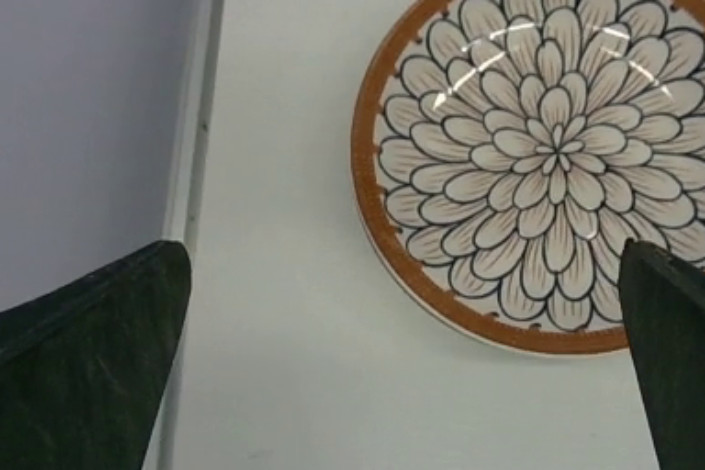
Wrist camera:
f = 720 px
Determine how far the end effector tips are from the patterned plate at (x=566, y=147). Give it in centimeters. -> 23.6 cm
